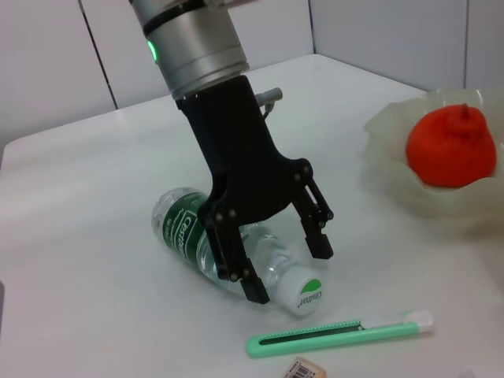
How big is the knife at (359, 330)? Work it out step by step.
Real span ~ 12.8 cm
Endpoints: (245, 348), (433, 319)
Apparent span = sqrt((433 - 245)**2 + (348 - 319)**2) = 190 px
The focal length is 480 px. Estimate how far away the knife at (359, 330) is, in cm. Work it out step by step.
Depth = focal length * real span / apparent span = 480 * 12.8 / 190 = 32.3 cm
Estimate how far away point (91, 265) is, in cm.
46.3
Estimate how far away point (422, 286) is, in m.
0.364
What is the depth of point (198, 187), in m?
0.562
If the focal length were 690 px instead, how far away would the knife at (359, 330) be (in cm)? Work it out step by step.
Depth = focal length * real span / apparent span = 690 * 12.8 / 190 = 46.5 cm
